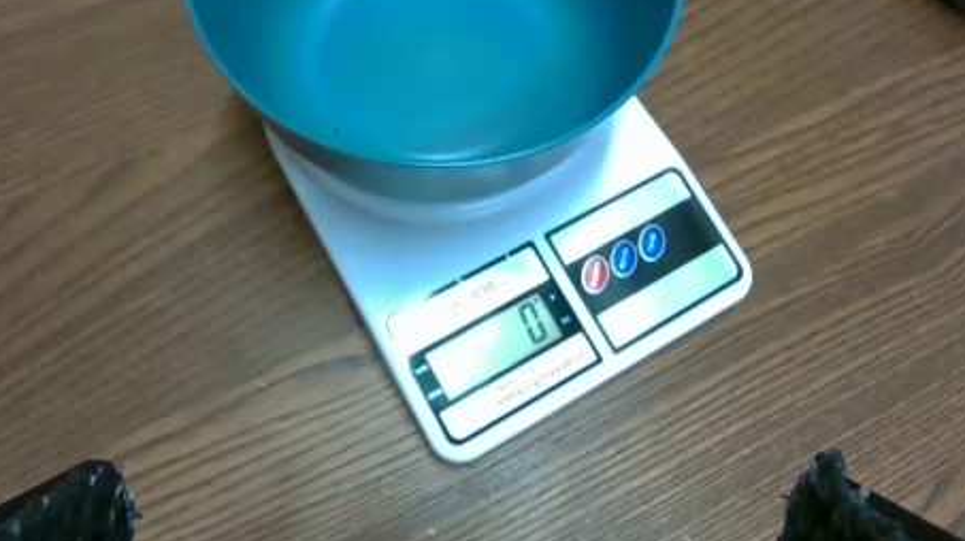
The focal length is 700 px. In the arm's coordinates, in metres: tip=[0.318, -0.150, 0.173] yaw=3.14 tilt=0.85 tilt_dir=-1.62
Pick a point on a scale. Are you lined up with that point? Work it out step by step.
Scale: at (520, 329)
Spot straight below the gripper: (439, 530)
Gap right in the image ≈ 0.030 m
Gap up in the image ≈ 0.073 m
Image right, in the arm's axes = (cos(yaw), sin(yaw)) = (cos(3.14), sin(3.14)) = (-1.000, 0.002)
Image up, in the arm's axes = (-sin(yaw), cos(yaw)) = (-0.002, -1.000)
Move = gap right × image right + gap up × image up = 0.030 × (-1.000, 0.002) + 0.073 × (-0.002, -1.000) = (-0.030, -0.073) m
Goal = tip + move = (0.318, -0.150) + (-0.030, -0.073) = (0.288, -0.223) m
Length of the move = √((-0.030)² + (-0.073)²) = 0.079 m
Lined up (within 0.02 m)? 0.079 ≥ 0.02, so no
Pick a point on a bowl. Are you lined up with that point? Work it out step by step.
Bowl: at (427, 22)
Spot straight below the gripper: (439, 530)
Gap right in the image ≈ -0.010 m
Gap up in the image ≈ 0.199 m
Image right, in the arm's axes = (cos(yaw), sin(yaw)) = (cos(3.14), sin(3.14)) = (-1.000, 0.002)
Image up, in the arm's axes = (-sin(yaw), cos(yaw)) = (-0.002, -1.000)
Move = gap right × image right + gap up × image up = -0.010 × (-1.000, 0.002) + 0.199 × (-0.002, -1.000) = (0.010, -0.199) m
Goal = tip + move = (0.318, -0.150) + (0.010, -0.199) = (0.328, -0.349) m
Length of the move = √(0.010² + (-0.199)²) = 0.199 m
Lined up (within 0.02 m)? 0.199 ≥ 0.02, so no
